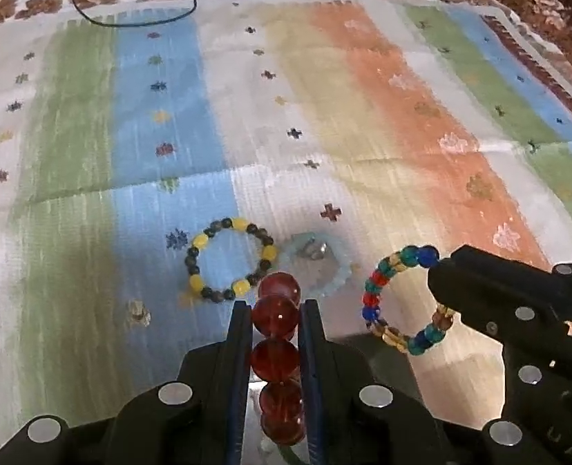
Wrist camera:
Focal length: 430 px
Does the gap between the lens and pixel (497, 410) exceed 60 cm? No.
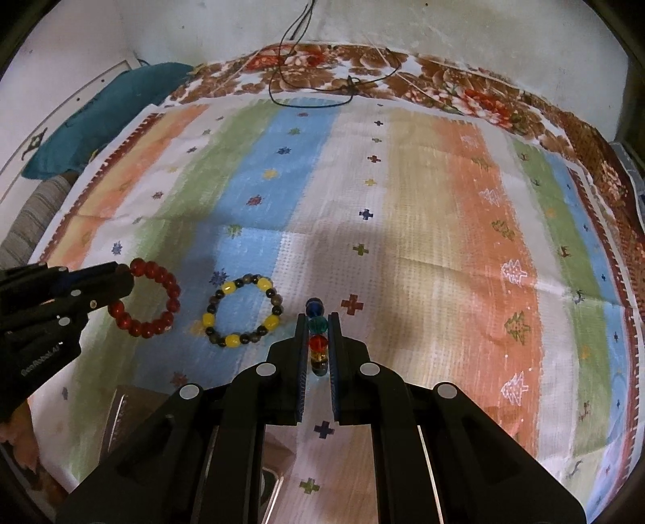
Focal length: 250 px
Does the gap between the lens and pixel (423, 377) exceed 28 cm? No.
